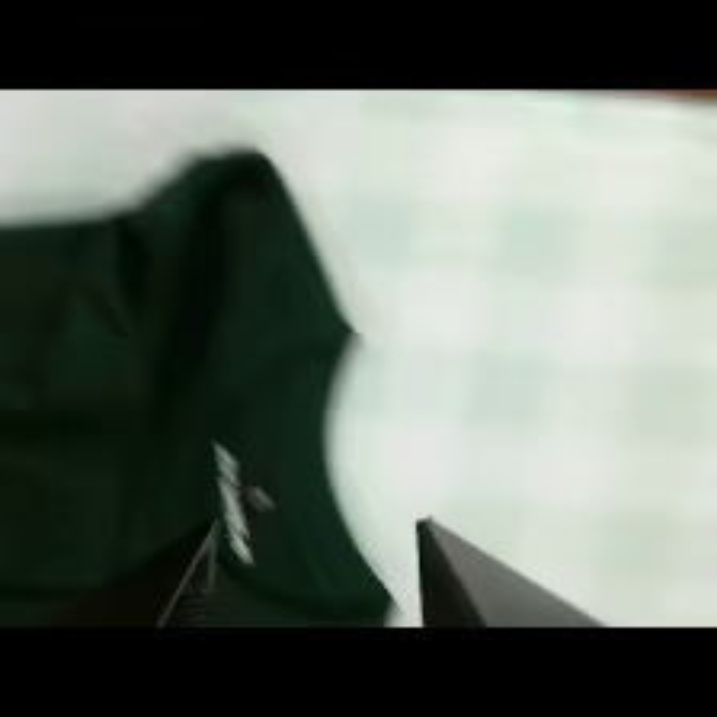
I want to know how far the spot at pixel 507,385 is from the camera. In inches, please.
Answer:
Roughly 14.6 in
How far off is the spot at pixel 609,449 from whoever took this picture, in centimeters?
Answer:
Roughly 37.3 cm
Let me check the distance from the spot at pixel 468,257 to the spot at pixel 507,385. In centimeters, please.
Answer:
Roughly 6.8 cm
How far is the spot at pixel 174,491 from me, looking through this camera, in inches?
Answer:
Roughly 14.7 in
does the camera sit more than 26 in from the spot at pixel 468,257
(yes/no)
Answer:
No
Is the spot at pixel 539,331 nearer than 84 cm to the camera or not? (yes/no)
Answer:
Yes
